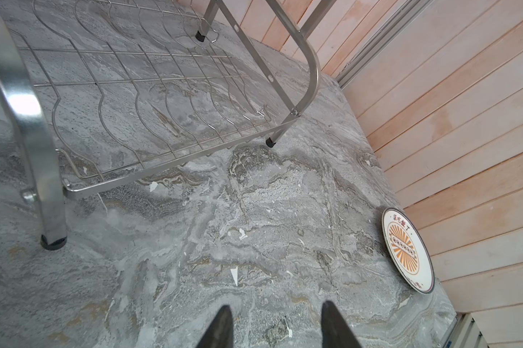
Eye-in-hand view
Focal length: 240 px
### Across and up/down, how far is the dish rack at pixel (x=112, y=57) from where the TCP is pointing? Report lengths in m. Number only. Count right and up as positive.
(-0.213, 0.075)

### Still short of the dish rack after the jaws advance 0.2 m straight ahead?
yes

